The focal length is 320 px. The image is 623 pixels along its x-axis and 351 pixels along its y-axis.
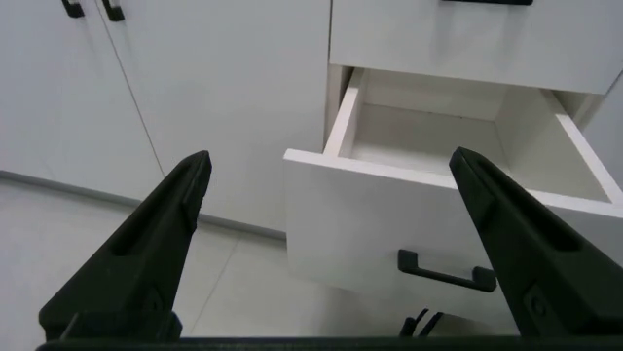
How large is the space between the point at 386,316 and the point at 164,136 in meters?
0.628

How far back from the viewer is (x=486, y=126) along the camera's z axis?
63.1cm

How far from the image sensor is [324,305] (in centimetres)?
73.0

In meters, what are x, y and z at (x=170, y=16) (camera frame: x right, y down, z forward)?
(-0.223, -0.263, 0.490)

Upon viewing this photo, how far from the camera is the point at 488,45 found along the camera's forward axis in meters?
0.401

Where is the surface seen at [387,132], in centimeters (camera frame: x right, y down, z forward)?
(15.1, -10.0, 62.5)

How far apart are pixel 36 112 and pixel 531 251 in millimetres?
971

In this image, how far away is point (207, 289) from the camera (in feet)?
2.467

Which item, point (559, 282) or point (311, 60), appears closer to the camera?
point (559, 282)

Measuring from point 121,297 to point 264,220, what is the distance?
681mm

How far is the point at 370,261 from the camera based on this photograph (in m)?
0.384

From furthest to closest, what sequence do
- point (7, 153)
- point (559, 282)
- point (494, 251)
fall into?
point (7, 153) → point (494, 251) → point (559, 282)

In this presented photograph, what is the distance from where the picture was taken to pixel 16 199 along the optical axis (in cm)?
94.8

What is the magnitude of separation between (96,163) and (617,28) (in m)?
1.000

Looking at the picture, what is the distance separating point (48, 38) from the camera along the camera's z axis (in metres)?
0.582

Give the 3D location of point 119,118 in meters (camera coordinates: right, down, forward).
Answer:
(-0.411, -0.137, 0.663)

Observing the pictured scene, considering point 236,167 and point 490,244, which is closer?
point 490,244

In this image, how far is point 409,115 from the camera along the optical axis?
657mm

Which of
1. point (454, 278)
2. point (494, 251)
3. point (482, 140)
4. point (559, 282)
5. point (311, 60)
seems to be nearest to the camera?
point (559, 282)

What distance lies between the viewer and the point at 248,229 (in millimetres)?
857

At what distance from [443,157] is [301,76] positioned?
0.290 meters

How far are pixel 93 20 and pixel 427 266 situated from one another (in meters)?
0.655

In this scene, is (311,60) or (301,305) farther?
(301,305)
